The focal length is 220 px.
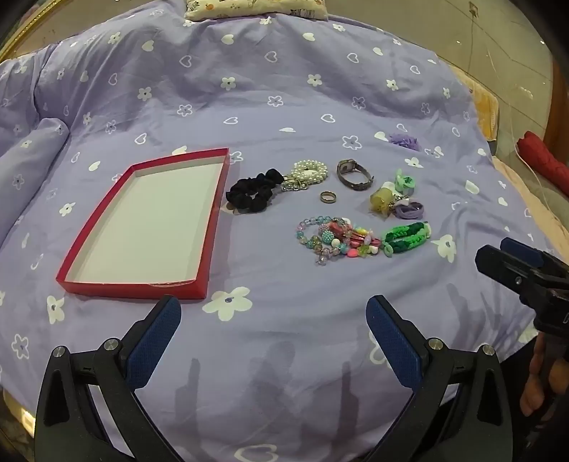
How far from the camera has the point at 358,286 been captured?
185mm

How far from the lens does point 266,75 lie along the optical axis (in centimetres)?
51.2

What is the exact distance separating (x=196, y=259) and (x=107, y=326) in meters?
0.12

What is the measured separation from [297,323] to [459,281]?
191 mm

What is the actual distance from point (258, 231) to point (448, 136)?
71.5 cm

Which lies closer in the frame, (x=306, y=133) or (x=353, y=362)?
(x=353, y=362)

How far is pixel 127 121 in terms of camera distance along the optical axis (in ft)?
1.46

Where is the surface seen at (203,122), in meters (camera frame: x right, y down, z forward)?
(-0.197, -0.268, 0.476)

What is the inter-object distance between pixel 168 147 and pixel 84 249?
0.31 m

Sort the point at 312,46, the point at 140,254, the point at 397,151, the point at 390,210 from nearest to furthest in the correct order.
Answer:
the point at 140,254 → the point at 390,210 → the point at 397,151 → the point at 312,46

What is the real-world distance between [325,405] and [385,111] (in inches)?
27.75

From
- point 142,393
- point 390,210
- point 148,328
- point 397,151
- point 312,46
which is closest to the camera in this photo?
point 148,328

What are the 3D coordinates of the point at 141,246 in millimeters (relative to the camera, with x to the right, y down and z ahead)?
(-178, 20, 237)

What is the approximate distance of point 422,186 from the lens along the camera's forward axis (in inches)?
13.48

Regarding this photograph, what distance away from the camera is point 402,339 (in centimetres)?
7.0

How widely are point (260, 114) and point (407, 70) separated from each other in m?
0.53

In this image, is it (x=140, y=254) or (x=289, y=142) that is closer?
(x=140, y=254)

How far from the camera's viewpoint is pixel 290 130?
45.8 cm

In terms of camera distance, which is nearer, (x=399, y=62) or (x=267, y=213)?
(x=267, y=213)

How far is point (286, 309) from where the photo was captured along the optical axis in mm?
173

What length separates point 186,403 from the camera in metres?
0.11

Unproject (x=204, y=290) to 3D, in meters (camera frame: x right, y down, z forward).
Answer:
(-0.072, 0.053, 0.187)

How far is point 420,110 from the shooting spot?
538 mm
